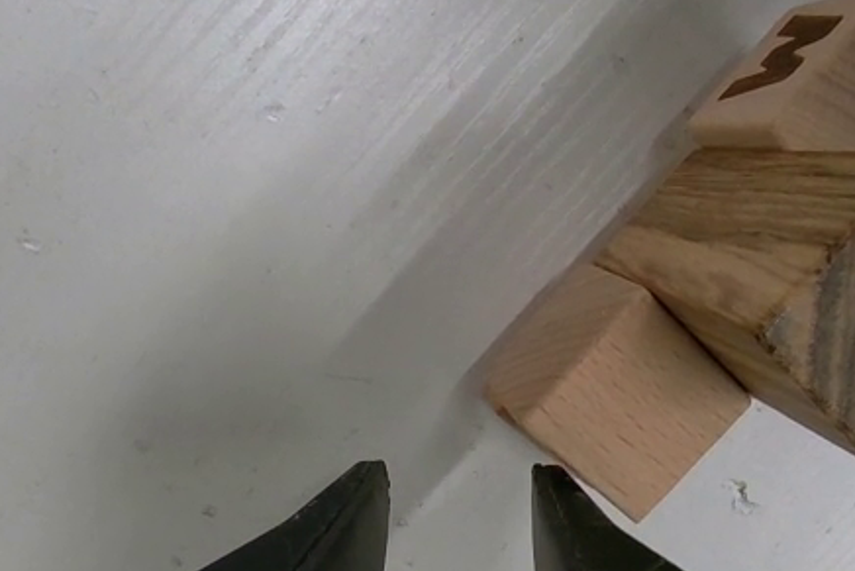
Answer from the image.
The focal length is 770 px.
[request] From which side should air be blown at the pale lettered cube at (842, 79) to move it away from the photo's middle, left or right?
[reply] Left
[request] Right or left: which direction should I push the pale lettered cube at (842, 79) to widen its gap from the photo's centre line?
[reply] Right
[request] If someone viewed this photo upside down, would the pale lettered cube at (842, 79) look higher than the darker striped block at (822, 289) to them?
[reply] No
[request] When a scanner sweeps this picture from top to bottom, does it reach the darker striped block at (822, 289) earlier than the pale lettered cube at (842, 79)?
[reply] No
